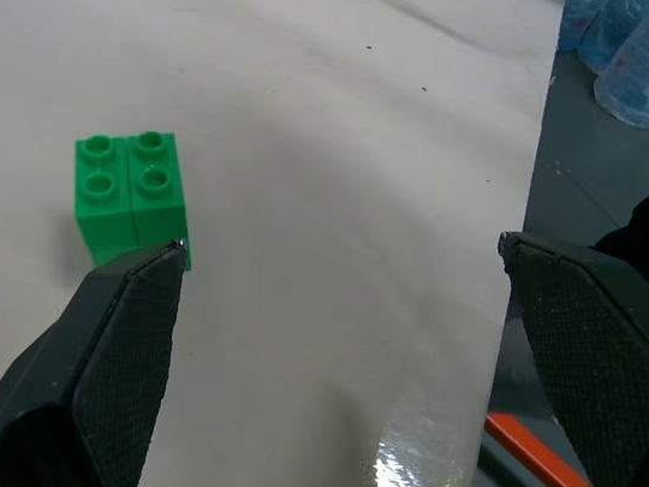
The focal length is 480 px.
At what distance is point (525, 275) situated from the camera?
96mm

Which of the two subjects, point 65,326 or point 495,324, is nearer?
point 65,326

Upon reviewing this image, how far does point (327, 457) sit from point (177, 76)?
0.593 ft

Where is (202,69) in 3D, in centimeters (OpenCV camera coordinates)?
(-6.1, -8.7, 23.0)

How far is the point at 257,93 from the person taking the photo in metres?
0.226

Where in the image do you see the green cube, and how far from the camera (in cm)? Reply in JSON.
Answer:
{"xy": [130, 195], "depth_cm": 13.5}

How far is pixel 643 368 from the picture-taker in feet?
0.210

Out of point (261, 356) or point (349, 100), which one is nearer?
point (261, 356)

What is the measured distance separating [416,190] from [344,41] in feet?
0.369

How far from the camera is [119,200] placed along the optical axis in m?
0.133

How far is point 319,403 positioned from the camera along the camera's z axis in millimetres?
147

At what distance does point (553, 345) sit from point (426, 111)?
18.1cm

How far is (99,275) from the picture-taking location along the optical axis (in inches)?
2.93

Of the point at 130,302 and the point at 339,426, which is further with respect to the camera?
the point at 339,426

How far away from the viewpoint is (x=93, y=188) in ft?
0.440

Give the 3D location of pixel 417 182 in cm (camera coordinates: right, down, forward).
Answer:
(4.1, -2.7, 21.2)

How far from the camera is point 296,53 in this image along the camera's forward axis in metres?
0.251
